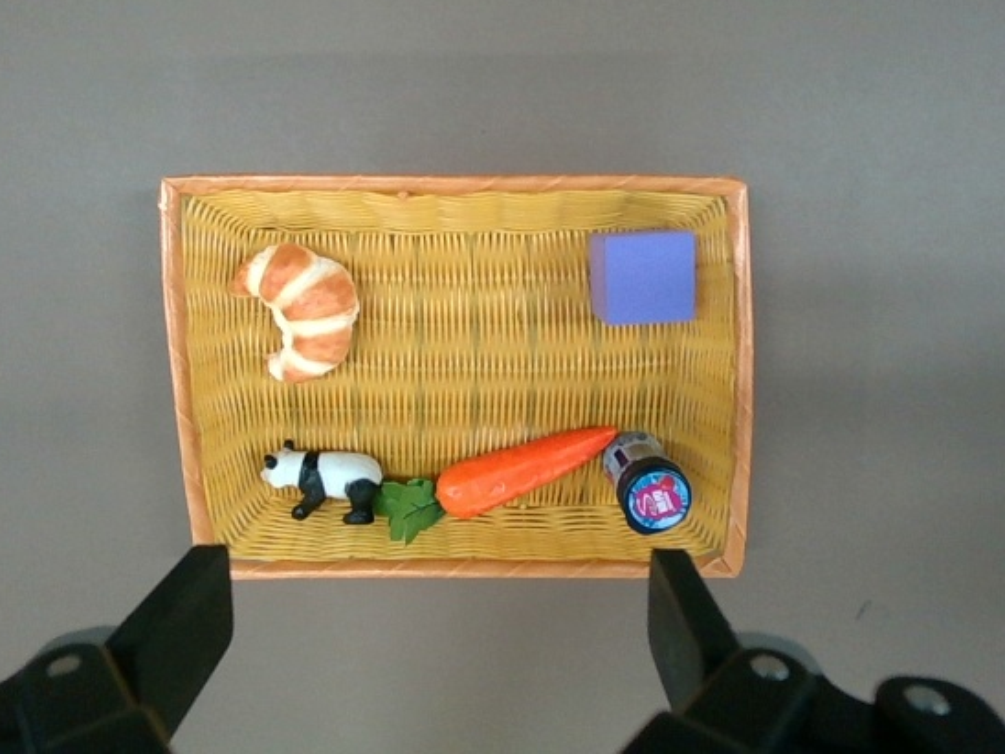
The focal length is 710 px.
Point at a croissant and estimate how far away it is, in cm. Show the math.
Position in the image: (305, 287)
Endpoints: (273, 246), (330, 369)
Size in pixels = sqrt((330 - 273)**2 + (369 - 246)**2) = 136 px
Actual size ~ 9.5 cm
Depth = focal length * actual size / size in pixels = 710 * 9.5 / 136 = 49.6 cm
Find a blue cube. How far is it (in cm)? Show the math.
Position in the image: (639, 268)
Endpoints: (641, 232), (641, 323)
Size in pixels = 323 - 232 = 91 px
Actual size ~ 6.1 cm
Depth = focal length * actual size / size in pixels = 710 * 6.1 / 91 = 47.6 cm
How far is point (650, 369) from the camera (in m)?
0.55
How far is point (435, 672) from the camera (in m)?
0.58
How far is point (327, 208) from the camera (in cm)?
49.4
